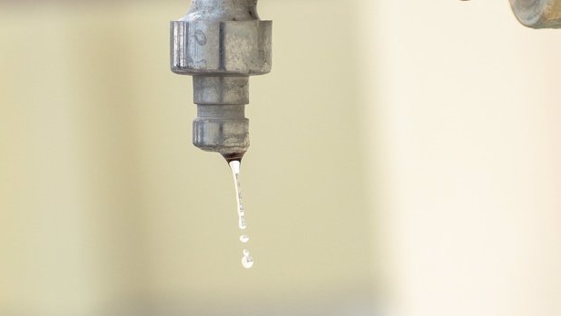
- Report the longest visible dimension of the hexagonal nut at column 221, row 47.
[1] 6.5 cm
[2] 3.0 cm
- 2
